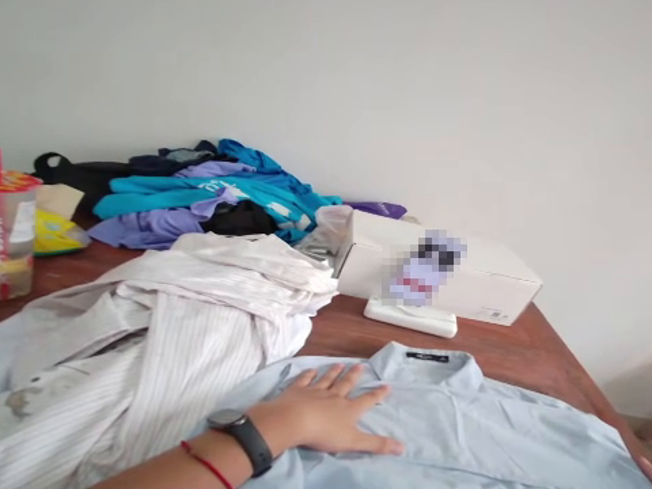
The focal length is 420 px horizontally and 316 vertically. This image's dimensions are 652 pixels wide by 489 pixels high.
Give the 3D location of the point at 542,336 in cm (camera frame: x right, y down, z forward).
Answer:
(40.0, 22.3, 70.5)

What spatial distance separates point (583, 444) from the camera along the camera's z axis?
0.431 meters

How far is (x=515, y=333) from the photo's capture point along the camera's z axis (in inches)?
27.57

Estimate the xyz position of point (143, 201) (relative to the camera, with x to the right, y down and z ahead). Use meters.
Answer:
(-0.295, -0.090, 0.763)

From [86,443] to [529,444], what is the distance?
1.403 feet

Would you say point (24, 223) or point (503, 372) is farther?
point (503, 372)

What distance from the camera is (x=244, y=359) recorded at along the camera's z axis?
0.434 meters

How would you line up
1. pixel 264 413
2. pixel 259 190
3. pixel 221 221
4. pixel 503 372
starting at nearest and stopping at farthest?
pixel 264 413, pixel 503 372, pixel 221 221, pixel 259 190

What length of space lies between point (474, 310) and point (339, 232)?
318mm

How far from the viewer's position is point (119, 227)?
28.85 inches

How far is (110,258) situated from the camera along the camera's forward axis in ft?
2.278

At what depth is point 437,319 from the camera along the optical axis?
633 mm

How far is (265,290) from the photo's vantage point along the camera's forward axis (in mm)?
515

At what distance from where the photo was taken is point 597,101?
101.2 cm

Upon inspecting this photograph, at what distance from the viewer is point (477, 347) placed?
61.7cm

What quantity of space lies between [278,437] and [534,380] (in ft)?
1.428

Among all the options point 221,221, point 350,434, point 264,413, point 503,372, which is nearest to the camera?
point 264,413

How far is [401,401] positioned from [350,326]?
0.174 m

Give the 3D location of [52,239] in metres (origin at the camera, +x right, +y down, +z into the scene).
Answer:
(-0.375, -0.004, 0.655)

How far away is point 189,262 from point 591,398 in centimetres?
61.1

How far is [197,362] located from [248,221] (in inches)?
17.13

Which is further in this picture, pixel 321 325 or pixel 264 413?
pixel 321 325

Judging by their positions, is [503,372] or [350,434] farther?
[503,372]
